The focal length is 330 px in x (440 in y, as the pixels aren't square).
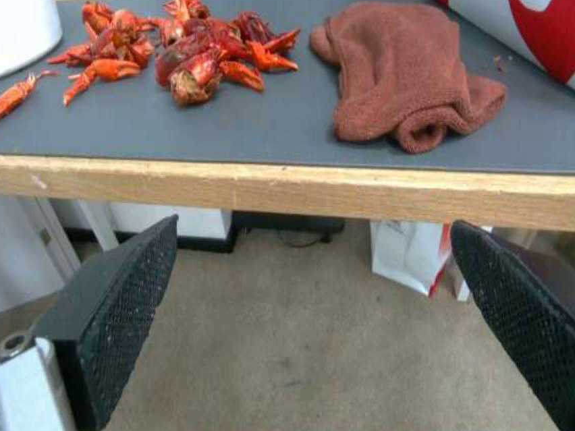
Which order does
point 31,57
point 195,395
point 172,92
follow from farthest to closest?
1. point 195,395
2. point 31,57
3. point 172,92

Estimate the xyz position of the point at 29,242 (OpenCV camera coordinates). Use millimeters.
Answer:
(-877, 69, 1096)

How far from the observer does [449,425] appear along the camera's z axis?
33.78 inches

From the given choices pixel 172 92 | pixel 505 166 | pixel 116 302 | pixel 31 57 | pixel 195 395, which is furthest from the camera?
pixel 195 395

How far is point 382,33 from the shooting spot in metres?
0.260

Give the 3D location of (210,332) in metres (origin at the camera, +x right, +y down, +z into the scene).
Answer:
(-0.256, 0.289, 1.075)

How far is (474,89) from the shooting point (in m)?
0.236

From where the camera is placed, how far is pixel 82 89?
32.6cm

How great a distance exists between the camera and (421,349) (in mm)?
979

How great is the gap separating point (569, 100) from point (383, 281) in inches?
35.70

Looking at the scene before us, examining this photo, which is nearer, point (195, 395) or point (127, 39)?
point (127, 39)

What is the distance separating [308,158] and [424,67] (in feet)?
0.297

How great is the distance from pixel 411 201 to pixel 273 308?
933 millimetres

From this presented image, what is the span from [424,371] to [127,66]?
93.4 cm

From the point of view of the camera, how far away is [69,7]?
0.574 m

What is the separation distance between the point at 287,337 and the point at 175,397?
0.360 m

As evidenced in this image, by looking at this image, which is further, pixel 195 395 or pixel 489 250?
pixel 195 395

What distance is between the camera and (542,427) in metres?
0.835

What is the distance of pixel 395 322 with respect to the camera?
1.035 metres

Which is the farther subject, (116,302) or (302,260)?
(302,260)

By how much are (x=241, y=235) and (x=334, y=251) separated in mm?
367

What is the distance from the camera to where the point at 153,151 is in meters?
0.246

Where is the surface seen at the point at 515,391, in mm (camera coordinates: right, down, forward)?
(609, 354, 885)
